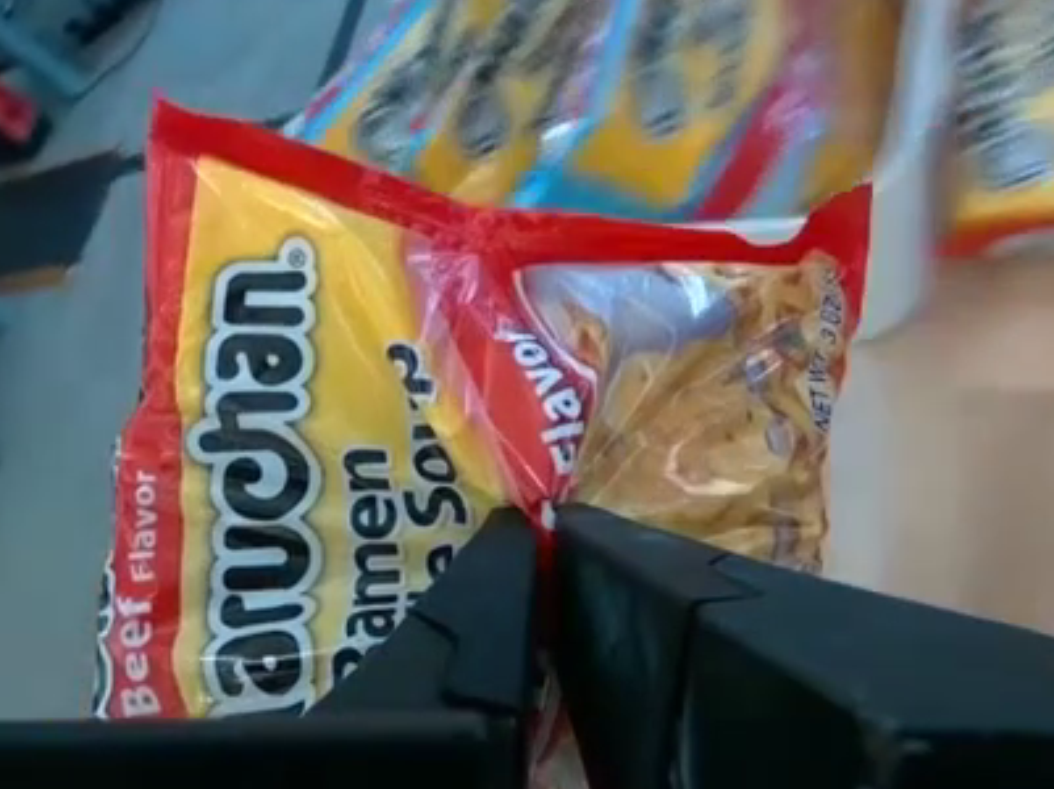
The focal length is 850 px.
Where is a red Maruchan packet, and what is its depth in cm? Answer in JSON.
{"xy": [432, 361], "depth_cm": 11.8}
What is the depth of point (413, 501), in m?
0.113
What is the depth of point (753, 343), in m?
0.120
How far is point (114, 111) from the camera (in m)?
2.732
